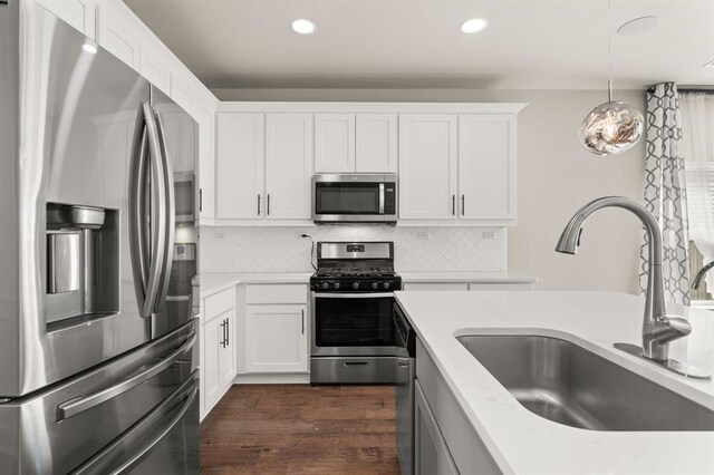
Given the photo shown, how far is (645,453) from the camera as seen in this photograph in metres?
0.52

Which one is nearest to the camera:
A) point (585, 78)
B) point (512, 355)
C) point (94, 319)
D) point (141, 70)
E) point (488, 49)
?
point (94, 319)

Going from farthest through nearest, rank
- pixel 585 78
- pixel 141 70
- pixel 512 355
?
pixel 585 78, pixel 141 70, pixel 512 355

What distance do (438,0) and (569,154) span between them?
2.24 m

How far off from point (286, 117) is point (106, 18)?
5.46ft

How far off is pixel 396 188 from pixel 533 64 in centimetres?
157

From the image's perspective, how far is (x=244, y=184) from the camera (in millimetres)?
3416

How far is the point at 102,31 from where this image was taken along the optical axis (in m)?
1.83

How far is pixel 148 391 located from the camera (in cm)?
124

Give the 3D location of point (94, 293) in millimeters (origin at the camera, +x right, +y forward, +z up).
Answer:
(-729, 1093, -156)

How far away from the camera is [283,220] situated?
3.44m

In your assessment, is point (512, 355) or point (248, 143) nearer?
point (512, 355)

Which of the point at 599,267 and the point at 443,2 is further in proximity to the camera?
the point at 599,267

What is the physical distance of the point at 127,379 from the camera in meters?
1.12

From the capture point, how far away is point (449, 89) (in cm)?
385

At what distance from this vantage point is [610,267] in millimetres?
3904

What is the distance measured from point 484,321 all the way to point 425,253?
2444 mm

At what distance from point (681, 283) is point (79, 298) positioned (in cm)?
460

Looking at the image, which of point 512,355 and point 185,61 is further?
point 185,61

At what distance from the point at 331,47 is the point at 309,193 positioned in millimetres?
1170

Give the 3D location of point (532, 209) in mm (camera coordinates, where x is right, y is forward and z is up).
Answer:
(1742, 3904, 282)

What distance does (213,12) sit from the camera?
2590mm

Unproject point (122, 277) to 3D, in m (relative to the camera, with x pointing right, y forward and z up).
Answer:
(-0.67, 1.13, -0.11)
